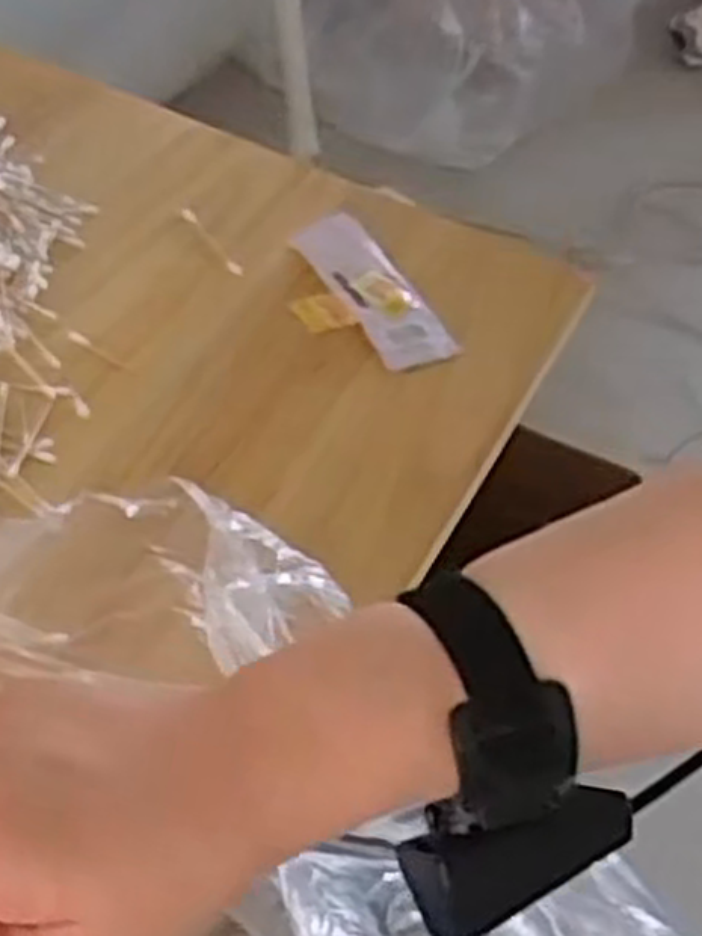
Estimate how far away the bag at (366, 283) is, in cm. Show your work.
Edge pixels: (319, 219), (432, 364)
True size ≈ 11.2 cm
Apparent size = sqrt((432 - 319)^2 + (364 - 219)^2) = 184 px
Focal length ≈ 1170 px
Distance = focal length * true size / apparent size = 1170 * 11.2 / 184 = 71.2 cm
